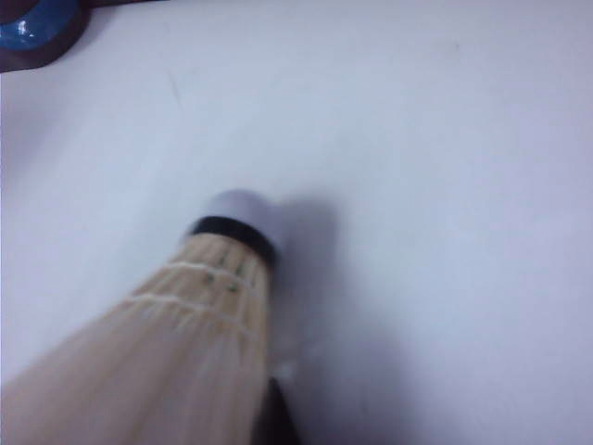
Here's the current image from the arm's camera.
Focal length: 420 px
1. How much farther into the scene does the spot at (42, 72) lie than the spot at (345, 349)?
Roughly 4.9 in
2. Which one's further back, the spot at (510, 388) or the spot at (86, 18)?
The spot at (86, 18)
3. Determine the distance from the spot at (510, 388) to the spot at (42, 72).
Roughly 10.8 in
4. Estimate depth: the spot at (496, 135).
Roughly 5.6 in
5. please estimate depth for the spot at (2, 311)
Roughly 6.4 in
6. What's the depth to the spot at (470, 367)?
Roughly 4.2 in
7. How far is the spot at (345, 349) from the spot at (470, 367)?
Roughly 1.3 in
